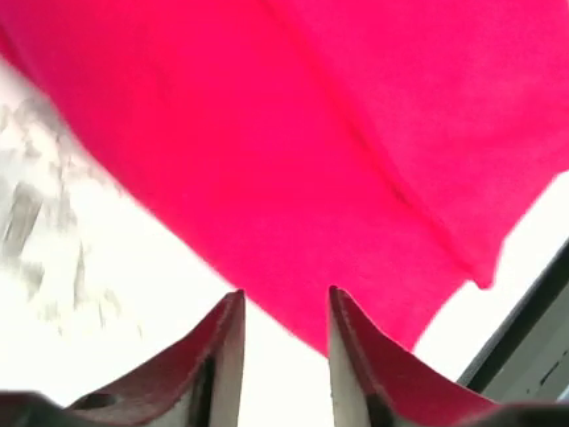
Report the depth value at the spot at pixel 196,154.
18.7 centimeters

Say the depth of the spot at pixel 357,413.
7.7 centimeters

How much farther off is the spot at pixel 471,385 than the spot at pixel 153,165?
18.5 centimeters

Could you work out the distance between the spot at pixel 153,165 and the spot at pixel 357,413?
12.9 centimeters

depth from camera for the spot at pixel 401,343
29.2 centimeters

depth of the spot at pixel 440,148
24.9 centimeters

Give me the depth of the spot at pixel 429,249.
27.3 centimeters

